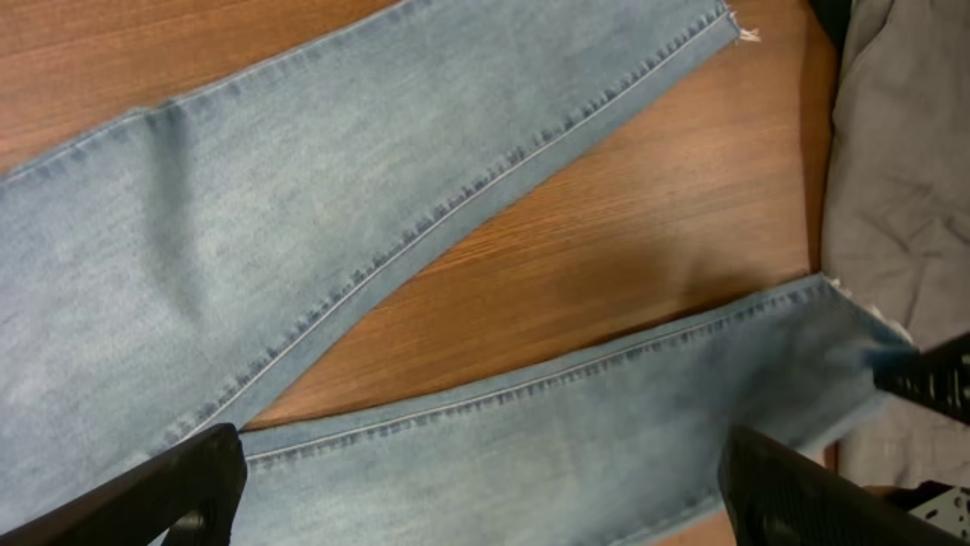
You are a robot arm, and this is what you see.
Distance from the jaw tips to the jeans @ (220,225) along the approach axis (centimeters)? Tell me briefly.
Looks like 24.6 cm.

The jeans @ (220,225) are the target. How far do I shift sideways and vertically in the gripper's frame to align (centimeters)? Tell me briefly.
Move 18.3 cm to the left and 4.5 cm down.

